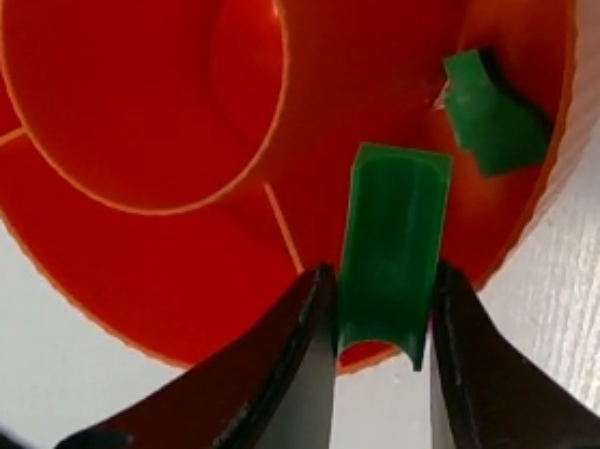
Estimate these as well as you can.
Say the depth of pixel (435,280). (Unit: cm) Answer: Estimated at 13.7cm.
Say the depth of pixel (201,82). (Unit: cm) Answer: Estimated at 21.3cm.
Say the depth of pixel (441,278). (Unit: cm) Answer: Estimated at 13.5cm.
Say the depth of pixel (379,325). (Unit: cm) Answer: Estimated at 14.5cm.
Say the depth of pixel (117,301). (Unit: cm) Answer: Estimated at 21.1cm.
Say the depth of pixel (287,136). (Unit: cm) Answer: Estimated at 15.0cm.
